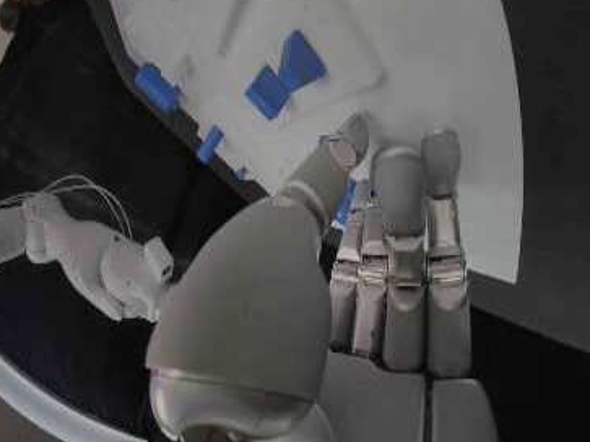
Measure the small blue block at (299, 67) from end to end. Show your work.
Physical span ≈ 1.7 cm
Edge pixels: (285, 45), (309, 82)
Apparent span = √((309 − 285)² + (82 − 45)²) = 44 px
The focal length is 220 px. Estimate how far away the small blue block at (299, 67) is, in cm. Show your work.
Depth = focal length × physical span ÷ apparent span = 220 × 1.7 ÷ 44 = 8.5 cm
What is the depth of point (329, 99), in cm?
10.9
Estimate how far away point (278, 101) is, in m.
0.120
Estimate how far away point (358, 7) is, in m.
0.069
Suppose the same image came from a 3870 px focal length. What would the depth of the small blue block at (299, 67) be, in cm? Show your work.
Depth = focal length × physical span ÷ apparent span = 3870 × 1.7 ÷ 44 = 149.5 cm
